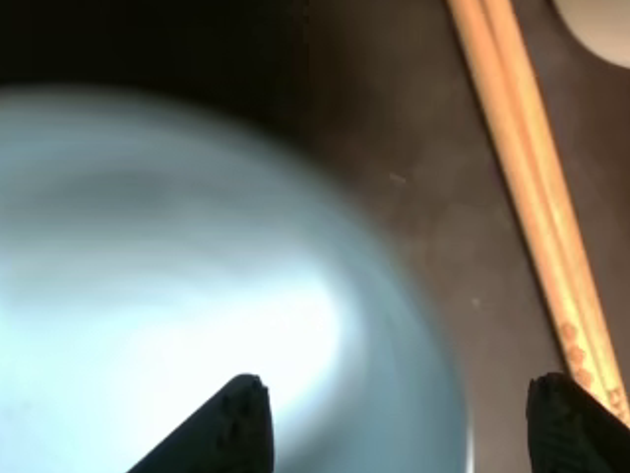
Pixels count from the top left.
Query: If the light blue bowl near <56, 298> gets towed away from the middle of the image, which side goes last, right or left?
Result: Right
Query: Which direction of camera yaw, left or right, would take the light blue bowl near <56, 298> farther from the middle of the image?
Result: Right
